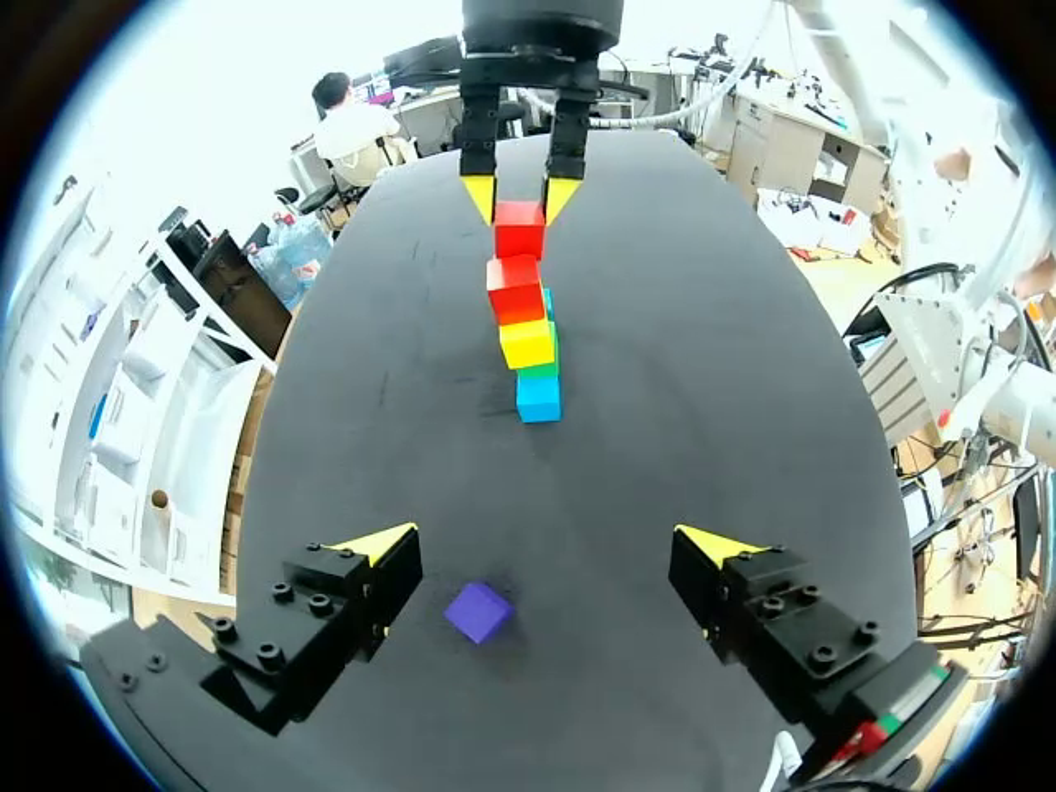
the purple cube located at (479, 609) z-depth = 18.8 centimeters.
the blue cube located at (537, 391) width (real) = 3.1 centimeters.
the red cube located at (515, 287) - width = 2.9 centimeters.
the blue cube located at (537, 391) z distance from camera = 25.5 centimeters.
